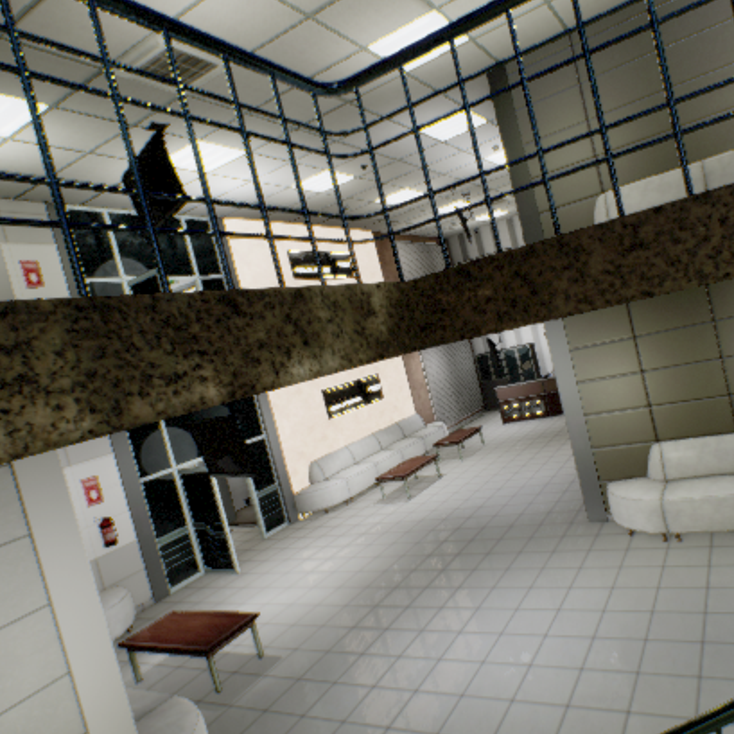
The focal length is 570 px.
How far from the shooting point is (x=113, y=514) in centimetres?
995

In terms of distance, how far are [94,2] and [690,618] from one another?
628cm

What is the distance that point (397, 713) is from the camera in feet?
17.1

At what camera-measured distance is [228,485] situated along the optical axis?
48.2ft

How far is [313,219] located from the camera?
14.7m

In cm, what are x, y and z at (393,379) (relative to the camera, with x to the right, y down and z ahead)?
(90, 37, 1712)

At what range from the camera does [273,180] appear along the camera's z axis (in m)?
11.1

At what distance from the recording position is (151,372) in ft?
4.66

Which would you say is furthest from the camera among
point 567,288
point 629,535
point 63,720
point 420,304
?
point 629,535

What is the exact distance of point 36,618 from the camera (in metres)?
4.10

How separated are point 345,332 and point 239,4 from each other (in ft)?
16.9

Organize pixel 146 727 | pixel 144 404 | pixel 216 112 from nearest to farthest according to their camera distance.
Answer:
pixel 144 404 < pixel 146 727 < pixel 216 112

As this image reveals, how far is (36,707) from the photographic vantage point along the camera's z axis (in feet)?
13.1

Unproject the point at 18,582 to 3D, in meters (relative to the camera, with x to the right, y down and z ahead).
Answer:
(-2.21, 1.40, 4.06)

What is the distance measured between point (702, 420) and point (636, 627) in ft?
10.4

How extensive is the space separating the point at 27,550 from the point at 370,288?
331 centimetres

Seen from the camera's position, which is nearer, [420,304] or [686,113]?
[420,304]

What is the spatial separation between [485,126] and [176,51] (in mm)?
5951

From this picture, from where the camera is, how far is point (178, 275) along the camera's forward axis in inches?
467

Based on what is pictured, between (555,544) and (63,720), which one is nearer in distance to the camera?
(63,720)

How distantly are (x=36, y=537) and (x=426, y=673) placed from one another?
3.71 meters

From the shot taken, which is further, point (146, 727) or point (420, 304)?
point (146, 727)

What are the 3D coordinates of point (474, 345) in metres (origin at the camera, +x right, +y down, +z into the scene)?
(4.26, -0.84, 21.82)
